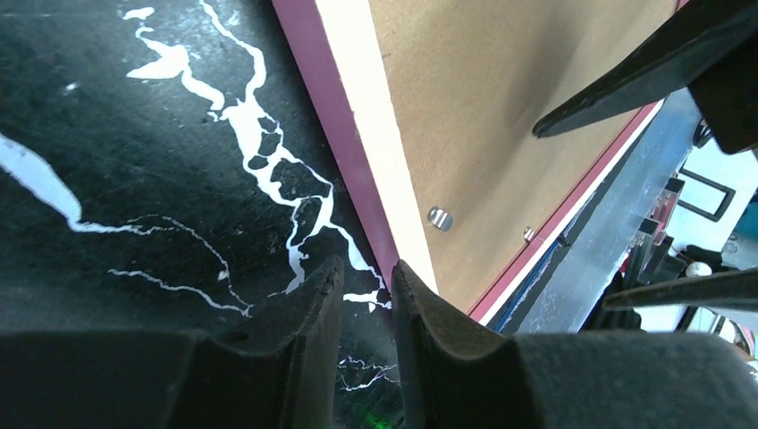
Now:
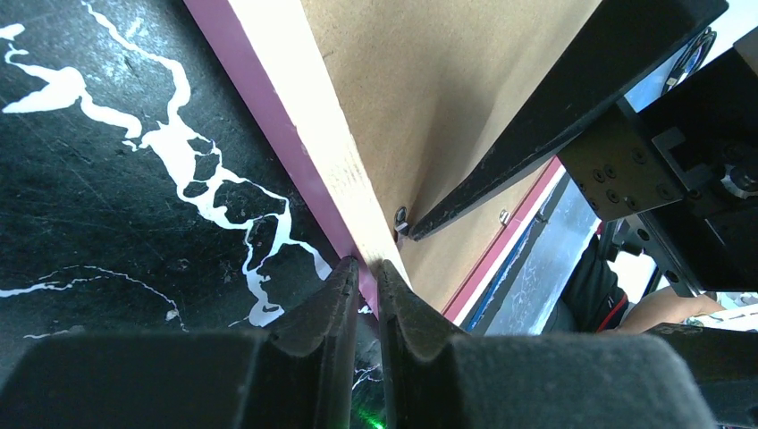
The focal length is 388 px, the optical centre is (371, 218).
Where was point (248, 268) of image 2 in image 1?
[292, 244]
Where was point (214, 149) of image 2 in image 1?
[277, 129]
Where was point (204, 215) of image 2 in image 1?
[261, 188]
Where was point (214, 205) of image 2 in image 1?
[271, 179]
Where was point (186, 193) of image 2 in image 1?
[250, 165]
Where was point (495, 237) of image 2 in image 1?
[518, 253]
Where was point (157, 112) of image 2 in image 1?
[238, 90]
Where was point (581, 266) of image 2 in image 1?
[603, 302]
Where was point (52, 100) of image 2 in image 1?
[162, 70]
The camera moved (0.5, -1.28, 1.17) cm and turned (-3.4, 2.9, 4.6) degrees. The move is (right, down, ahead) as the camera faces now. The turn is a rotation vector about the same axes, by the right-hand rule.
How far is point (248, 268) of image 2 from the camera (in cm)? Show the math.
Match in image 1: (292, 244)
Lens distortion: small
Corrected for the turn = (292, 244) rotated by (3.4, -2.9, -4.6) degrees = (273, 228)
Shift in y = 228 − 268 = -40 px
Pixels from centre = 228 − 218 = 10 px
Depth = (focal length × move down − pixels from centre × move ahead) / shift = (388 × (-1.28) − 10 × 1.17) / (-40) = (-496.64 − 11.7) / (-40) = -508.34 / (-40) = 12.7 cm
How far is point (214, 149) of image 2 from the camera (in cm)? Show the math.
Match in image 1: (277, 129)
Lens distortion: small
Corrected for the turn = (277, 129) rotated by (3.4, -2.9, -4.6) degrees = (246, 112)
Shift in y = 112 − 149 = -37 px
Pixels from centre = 112 − 218 = -106 px
Depth = (focal length × move down − pixels from centre × move ahead) / shift = (388 × (-1.28) − (-106) × 1.17) / (-37) = (-496.64 − (-124.02)) / (-37) = -372.62 / (-37) = 10.1 cm
